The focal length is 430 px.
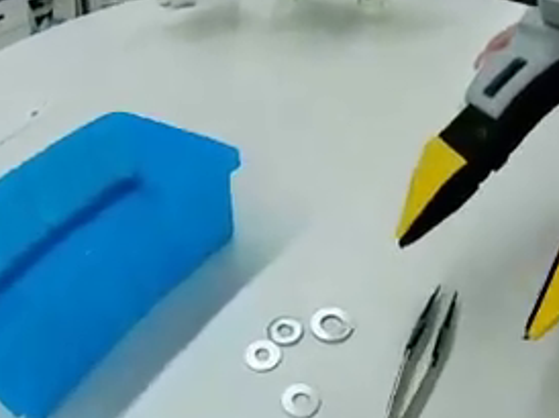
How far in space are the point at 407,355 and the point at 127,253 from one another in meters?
0.13

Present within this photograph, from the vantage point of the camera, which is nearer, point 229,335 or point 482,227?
point 229,335

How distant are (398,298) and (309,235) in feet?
0.22

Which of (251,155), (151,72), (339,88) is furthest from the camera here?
(151,72)

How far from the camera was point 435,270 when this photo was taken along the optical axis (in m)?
0.22

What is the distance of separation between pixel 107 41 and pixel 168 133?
21.45 inches

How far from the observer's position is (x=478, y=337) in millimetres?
182

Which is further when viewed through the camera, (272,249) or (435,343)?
(272,249)

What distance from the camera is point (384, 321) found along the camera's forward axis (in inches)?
7.66

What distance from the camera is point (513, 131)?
16.2 centimetres

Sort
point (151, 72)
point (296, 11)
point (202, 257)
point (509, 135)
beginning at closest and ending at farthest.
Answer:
point (509, 135) < point (202, 257) < point (151, 72) < point (296, 11)

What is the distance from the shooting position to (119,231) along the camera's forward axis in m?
0.25

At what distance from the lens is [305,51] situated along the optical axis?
1.800 ft

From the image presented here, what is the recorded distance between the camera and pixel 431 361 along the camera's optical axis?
17.2 cm

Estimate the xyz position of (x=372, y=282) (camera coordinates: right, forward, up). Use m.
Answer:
(0.047, 0.215, -0.038)

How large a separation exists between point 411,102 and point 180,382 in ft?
1.13

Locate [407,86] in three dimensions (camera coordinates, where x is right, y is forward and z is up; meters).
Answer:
(0.135, 0.452, 0.139)

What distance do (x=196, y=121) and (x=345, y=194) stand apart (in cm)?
16.8

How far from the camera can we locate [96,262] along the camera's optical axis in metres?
0.17

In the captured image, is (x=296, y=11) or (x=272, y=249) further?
(x=296, y=11)

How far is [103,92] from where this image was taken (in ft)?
1.50

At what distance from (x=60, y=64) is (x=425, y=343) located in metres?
0.66

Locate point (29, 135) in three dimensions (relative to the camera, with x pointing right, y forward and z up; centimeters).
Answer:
(-26.0, 38.5, 8.1)
